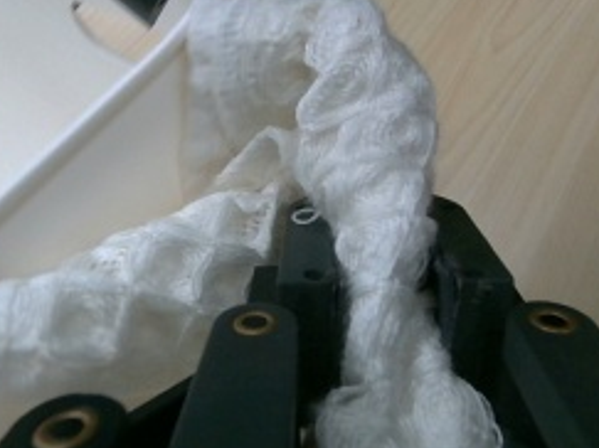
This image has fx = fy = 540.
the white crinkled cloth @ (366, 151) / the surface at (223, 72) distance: 0.04m
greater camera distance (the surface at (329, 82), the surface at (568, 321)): the surface at (329, 82)
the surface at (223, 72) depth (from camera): 0.11m
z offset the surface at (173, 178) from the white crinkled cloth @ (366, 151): 0.03m
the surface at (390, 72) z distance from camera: 0.09m
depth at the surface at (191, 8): 0.10m
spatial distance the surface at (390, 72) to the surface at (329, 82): 0.01m
